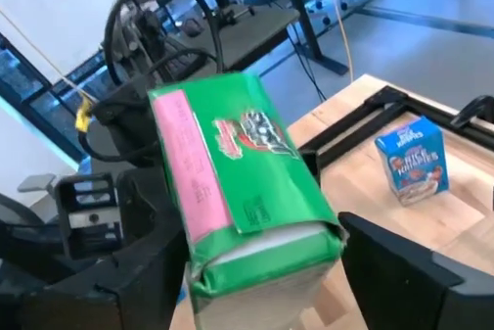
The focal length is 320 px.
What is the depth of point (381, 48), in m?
2.501
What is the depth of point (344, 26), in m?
3.038
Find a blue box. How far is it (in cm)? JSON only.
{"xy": [411, 148], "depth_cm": 43.1}
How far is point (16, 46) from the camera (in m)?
2.398
